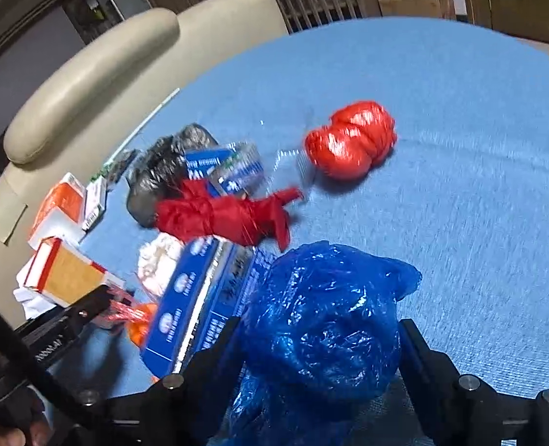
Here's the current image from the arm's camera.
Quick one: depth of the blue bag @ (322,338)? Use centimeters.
9 cm
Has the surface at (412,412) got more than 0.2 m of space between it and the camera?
nope
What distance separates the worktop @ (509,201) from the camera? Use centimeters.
15 cm
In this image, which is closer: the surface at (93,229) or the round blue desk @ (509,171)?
the round blue desk @ (509,171)
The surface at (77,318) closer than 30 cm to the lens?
yep
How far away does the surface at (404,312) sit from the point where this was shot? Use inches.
6 in
